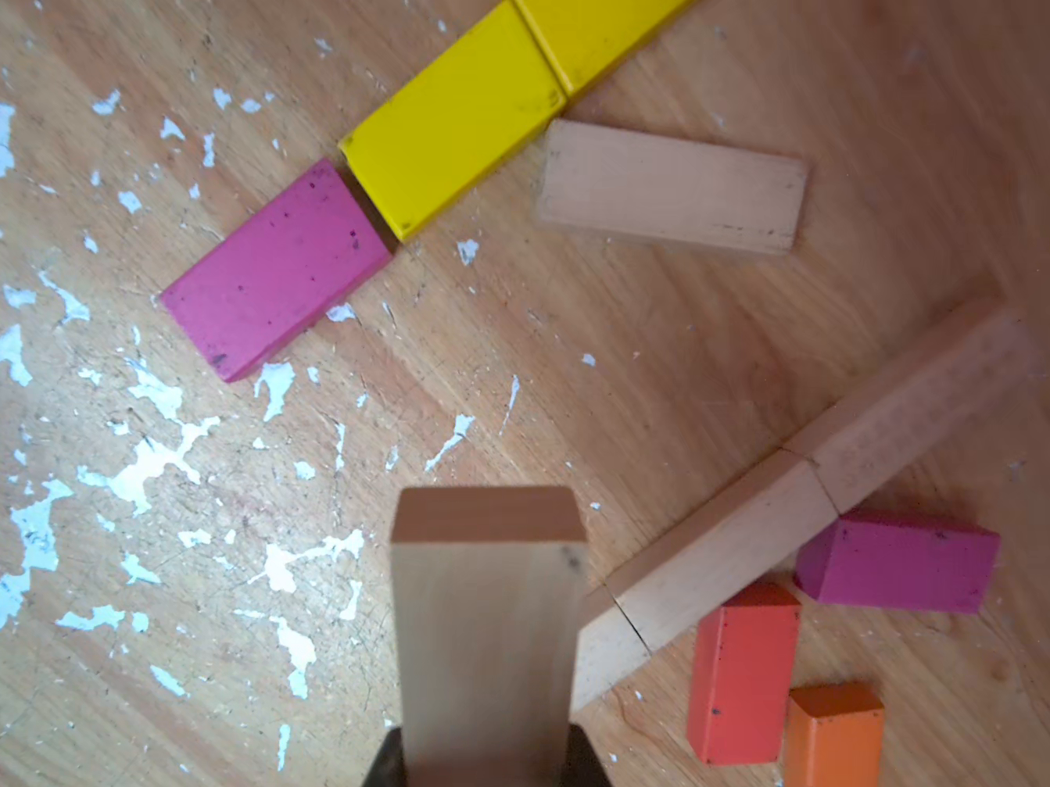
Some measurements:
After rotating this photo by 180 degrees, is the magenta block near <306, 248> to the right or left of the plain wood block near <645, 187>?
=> Right
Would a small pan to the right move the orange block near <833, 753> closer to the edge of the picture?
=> No
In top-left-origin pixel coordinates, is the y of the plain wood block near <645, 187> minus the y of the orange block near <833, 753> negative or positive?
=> Negative
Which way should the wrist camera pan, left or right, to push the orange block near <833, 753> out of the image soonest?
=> Left
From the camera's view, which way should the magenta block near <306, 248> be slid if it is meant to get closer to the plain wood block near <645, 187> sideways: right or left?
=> Right
